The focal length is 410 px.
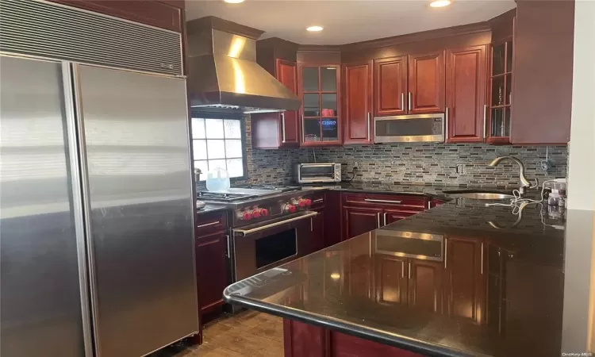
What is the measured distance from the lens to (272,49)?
3.81 m

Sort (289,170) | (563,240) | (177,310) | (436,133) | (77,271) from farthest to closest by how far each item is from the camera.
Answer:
(289,170)
(436,133)
(177,310)
(77,271)
(563,240)

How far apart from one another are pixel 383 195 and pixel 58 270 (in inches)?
104

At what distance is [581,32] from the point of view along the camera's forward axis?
7.32 feet

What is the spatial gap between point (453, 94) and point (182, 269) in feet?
8.78

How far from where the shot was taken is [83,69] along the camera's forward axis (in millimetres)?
1962

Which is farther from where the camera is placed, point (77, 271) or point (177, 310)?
point (177, 310)

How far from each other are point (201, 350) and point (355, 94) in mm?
2717

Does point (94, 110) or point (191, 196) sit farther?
point (191, 196)

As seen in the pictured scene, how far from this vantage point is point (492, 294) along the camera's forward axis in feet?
3.61

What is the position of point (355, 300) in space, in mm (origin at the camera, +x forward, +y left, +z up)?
(1091, -151, -320)

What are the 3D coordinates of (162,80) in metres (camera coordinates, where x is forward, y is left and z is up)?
(2.32, 0.76, 0.55)

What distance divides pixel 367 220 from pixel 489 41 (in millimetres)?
1838

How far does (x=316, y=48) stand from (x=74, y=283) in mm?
3017

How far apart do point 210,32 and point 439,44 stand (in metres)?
1.99

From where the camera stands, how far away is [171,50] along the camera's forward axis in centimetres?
238

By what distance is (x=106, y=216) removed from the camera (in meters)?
2.08

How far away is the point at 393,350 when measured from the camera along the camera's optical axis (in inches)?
44.6

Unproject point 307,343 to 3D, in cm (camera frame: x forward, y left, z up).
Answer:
(128, -3, -51)

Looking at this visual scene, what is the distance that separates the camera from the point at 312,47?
159 inches

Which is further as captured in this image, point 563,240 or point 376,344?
point 563,240

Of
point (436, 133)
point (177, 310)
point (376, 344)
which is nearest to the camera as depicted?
point (376, 344)

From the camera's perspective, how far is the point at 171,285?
2434 millimetres
